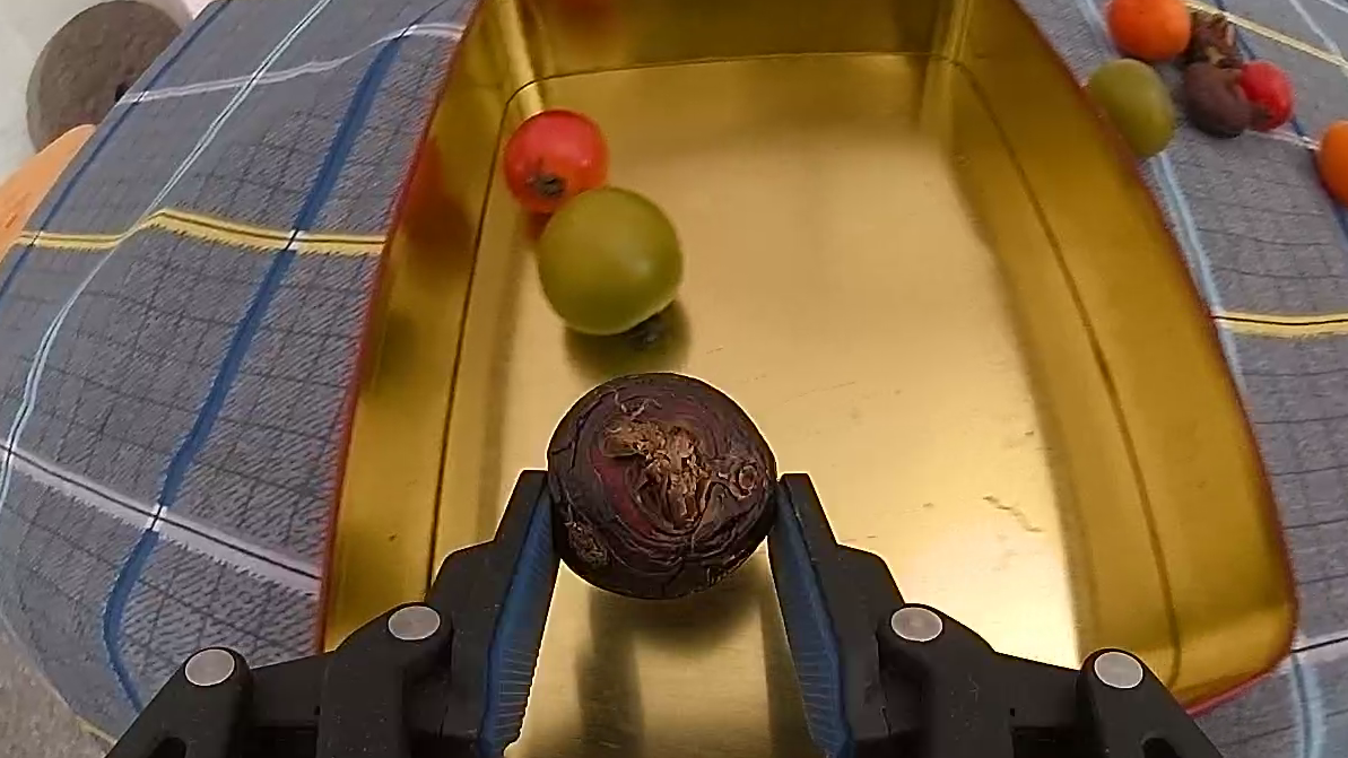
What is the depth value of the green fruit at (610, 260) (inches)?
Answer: 6.4 inches
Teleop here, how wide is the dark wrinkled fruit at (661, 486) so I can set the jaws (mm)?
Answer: 37 millimetres
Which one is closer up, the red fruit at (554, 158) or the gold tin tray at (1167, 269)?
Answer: the gold tin tray
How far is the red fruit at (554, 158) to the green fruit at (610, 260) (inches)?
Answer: 1.7 inches
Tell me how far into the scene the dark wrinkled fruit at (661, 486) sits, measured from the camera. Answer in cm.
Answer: 10.5 centimetres
